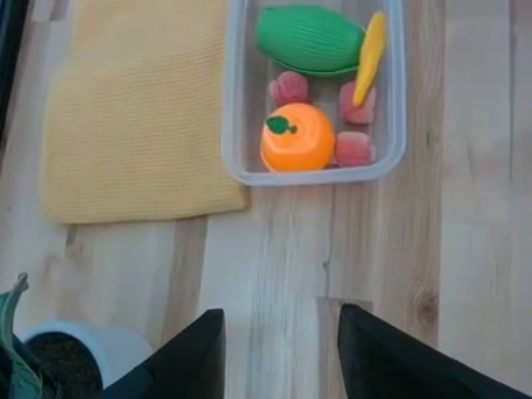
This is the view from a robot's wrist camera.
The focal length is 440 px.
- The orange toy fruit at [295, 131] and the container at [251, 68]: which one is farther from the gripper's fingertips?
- The container
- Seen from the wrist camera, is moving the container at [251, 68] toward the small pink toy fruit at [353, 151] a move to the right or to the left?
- Right
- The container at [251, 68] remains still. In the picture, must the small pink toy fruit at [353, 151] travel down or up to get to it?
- Up
